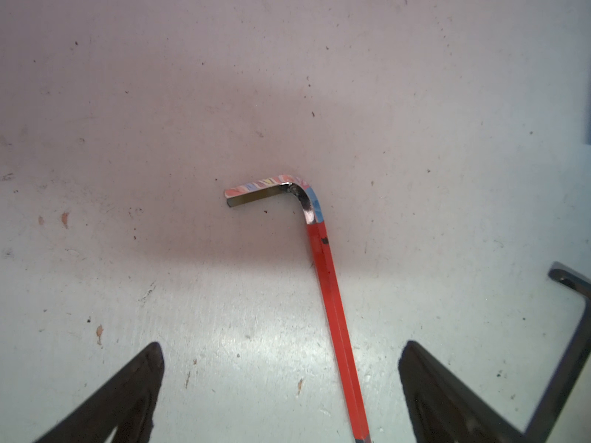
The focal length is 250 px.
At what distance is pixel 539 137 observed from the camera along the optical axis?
16.5 centimetres

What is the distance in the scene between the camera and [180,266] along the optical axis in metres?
0.140

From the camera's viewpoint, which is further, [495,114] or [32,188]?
[495,114]

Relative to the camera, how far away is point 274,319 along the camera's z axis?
5.94 inches

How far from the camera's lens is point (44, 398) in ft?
0.443

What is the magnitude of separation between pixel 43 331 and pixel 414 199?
22.8cm

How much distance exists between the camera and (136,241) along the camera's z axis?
135mm

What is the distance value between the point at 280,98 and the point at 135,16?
0.284 ft

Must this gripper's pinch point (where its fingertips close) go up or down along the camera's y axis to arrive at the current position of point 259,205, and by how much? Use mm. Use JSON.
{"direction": "up", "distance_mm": 58}

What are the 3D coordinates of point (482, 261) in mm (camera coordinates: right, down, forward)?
(119, 24, 167)

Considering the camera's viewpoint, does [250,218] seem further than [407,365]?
Yes

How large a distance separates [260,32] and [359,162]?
0.089 m

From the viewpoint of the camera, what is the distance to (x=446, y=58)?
0.152 meters

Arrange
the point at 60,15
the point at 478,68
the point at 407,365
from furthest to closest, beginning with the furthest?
the point at 478,68 → the point at 60,15 → the point at 407,365

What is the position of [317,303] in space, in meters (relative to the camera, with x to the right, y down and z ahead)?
(0.013, 0.047, 0.154)

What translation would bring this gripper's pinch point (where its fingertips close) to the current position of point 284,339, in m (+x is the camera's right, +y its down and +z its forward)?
(0.000, 0.018, 0.058)

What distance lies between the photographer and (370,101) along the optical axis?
14.8 cm

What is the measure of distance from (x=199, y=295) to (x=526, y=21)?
9.82 inches

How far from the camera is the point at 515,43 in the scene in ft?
0.516

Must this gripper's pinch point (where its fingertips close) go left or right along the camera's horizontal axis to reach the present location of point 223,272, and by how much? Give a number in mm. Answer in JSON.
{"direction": "left", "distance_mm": 36}

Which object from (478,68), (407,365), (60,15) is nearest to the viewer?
(407,365)

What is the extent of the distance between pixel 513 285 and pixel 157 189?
0.230 m

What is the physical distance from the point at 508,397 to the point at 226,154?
23.7 cm

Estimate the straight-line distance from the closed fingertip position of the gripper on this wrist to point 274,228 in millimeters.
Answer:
69

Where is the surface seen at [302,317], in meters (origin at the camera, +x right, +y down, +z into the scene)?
(0.004, 0.055, 0.153)

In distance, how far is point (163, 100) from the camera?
13.1 cm
